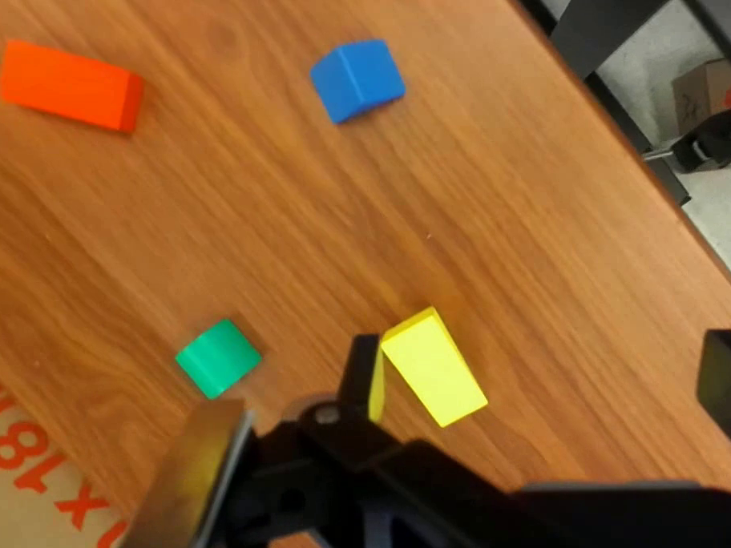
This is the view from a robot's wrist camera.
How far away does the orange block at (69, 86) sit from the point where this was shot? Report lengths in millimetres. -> 281 millimetres.
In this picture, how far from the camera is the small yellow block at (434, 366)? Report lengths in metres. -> 0.299 metres.
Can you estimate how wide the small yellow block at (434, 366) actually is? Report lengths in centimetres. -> 3.3 centimetres.
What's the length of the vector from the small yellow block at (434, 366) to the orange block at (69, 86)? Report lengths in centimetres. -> 22.2 centimetres.
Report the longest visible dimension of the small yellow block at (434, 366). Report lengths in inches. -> 2.4 inches.
